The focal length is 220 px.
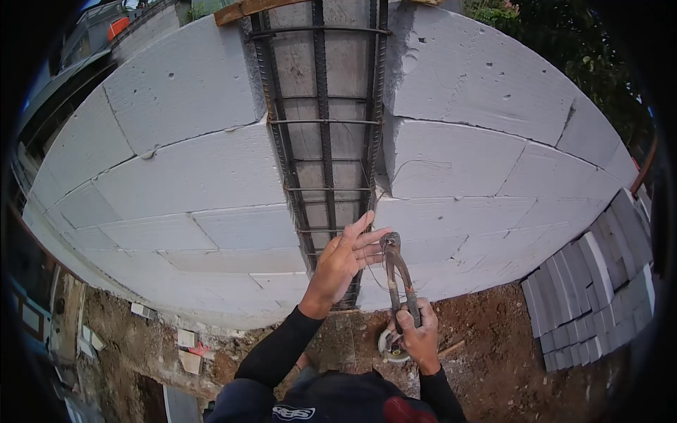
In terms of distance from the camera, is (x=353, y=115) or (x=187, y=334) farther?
(x=187, y=334)

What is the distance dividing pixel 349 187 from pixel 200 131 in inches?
15.56

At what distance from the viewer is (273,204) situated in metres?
0.468

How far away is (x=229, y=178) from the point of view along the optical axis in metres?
0.387

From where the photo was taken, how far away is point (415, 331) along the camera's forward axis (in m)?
0.319

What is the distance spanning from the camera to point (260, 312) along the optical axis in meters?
1.265

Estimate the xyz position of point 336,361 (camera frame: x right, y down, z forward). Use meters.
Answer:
(-0.001, 0.878, 1.185)

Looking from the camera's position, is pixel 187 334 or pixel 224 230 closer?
pixel 224 230

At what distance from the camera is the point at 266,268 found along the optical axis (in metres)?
0.713

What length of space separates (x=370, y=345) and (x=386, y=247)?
4.092 ft

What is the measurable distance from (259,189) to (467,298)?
156.1 cm

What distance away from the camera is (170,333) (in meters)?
1.303

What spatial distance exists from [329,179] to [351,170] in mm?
108

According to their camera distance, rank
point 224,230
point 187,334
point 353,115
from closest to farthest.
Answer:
point 353,115
point 224,230
point 187,334

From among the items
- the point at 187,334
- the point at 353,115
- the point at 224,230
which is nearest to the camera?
the point at 353,115

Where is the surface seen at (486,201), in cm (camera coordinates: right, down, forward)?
(41.5, -6.1, 49.5)

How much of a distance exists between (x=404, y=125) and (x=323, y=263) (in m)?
0.261

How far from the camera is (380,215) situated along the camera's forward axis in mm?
532

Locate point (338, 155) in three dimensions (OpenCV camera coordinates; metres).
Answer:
(0.005, -0.162, 0.498)

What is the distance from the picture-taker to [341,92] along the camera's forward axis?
36.2cm

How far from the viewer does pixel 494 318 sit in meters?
1.184

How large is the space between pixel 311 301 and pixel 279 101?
0.359 meters
